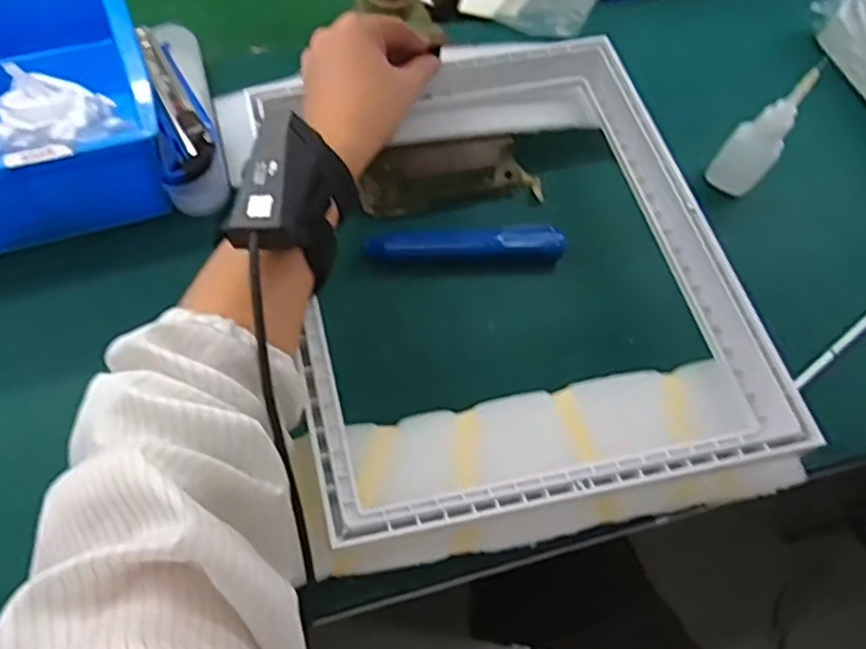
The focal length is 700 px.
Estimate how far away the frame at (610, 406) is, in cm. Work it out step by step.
Edges: (326, 530), (822, 435)
Actual span ≈ 32.9 cm
Span in the image = √((822 - 326)² + (530 - 435)²) = 505 px
Distance = focal length × actual span / span in the image = 700 × 32.9 / 505 = 45.6 cm
